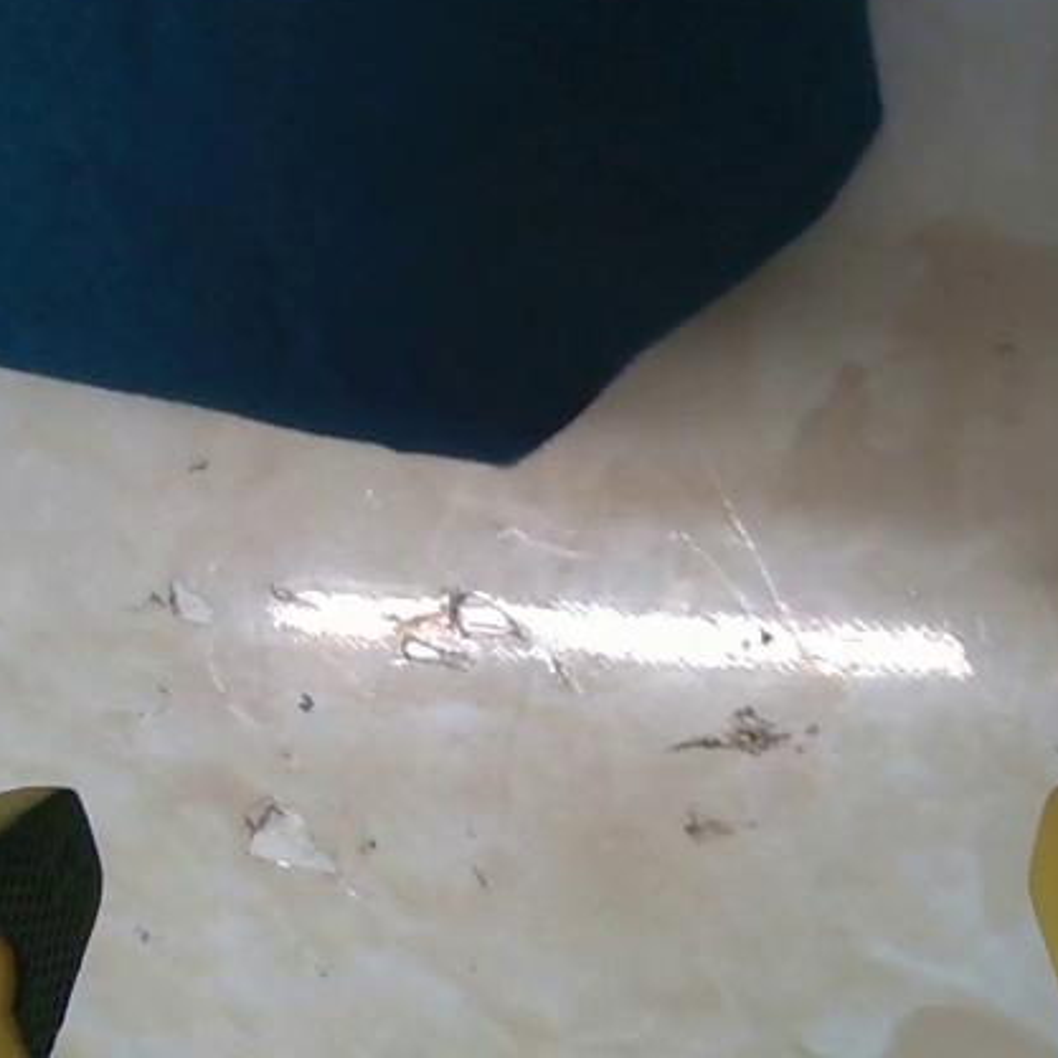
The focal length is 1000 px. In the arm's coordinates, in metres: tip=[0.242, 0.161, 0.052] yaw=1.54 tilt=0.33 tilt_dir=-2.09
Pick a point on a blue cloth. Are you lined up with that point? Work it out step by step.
Blue cloth: at (346, 138)
Spot straight below the gripper: (655, 632)
Error right in the picture ~ -0.038 m
Error up in the picture ~ 0.063 m
Picture right, in the arm's axes = (cos(yaw), sin(yaw)) = (cos(1.54), sin(1.54)) = (0.031, 1.000)
Picture up, in the arm's axes = (-sin(yaw), cos(yaw)) = (-1.000, 0.031)
Move = error right * picture right + error up * picture up = -0.038 * (0.031, 1.000) + 0.063 * (-1.000, 0.031) = (-0.064, -0.036) m
Goal = tip + move = (0.242, 0.161) + (-0.064, -0.036) = (0.178, 0.125) m
Distance to move = sqrt((-0.064)**2 + (-0.036)**2) = 0.073 m
Lined up (within 0.02 m)? 0.073 >= 0.02, so no
